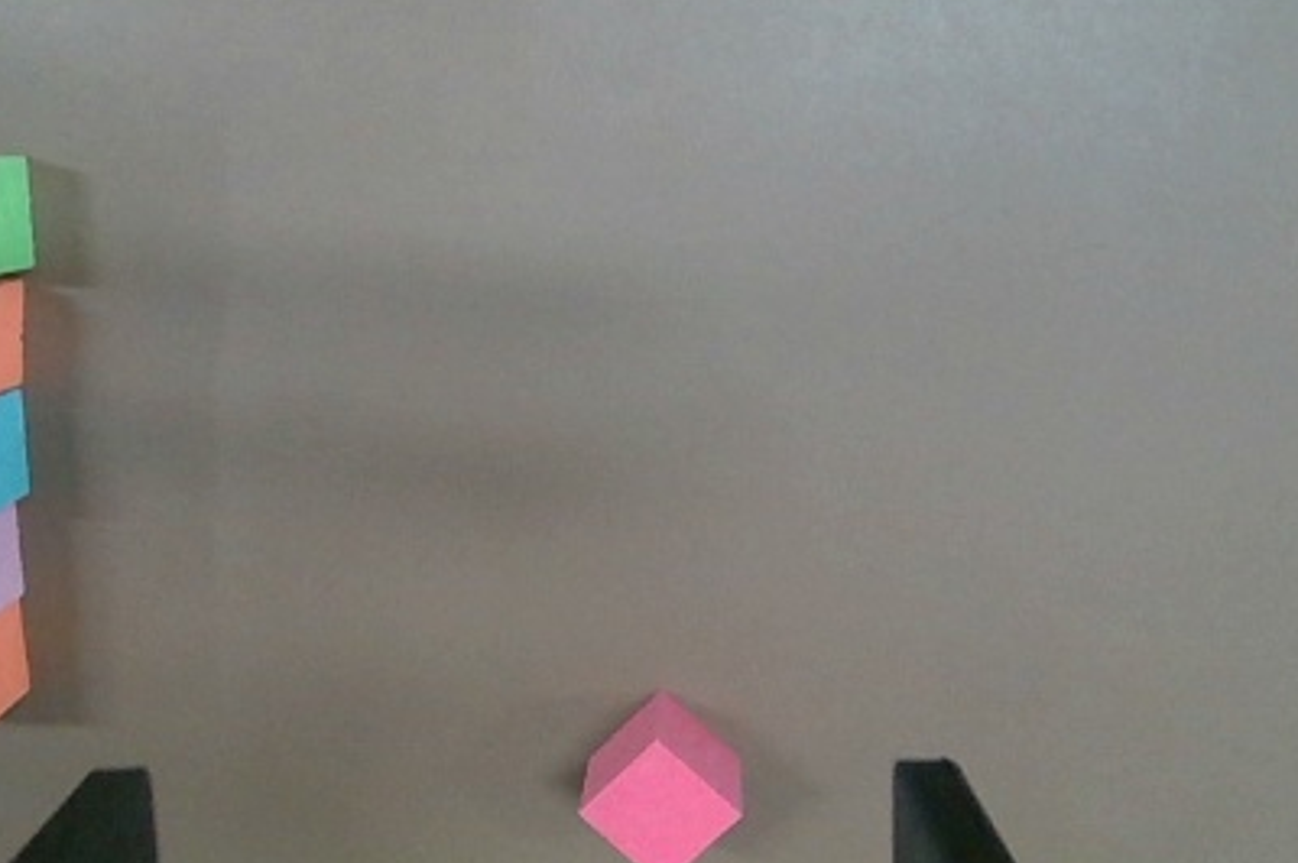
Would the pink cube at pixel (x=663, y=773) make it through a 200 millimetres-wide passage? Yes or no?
Yes.
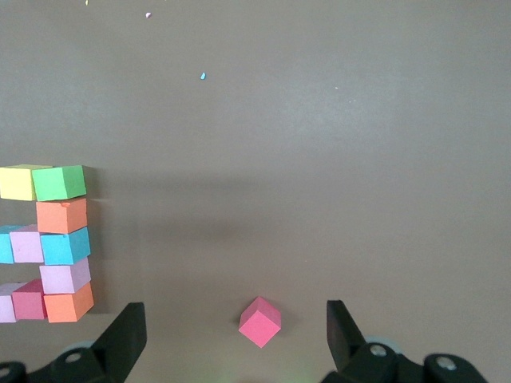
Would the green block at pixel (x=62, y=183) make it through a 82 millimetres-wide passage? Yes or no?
Yes.
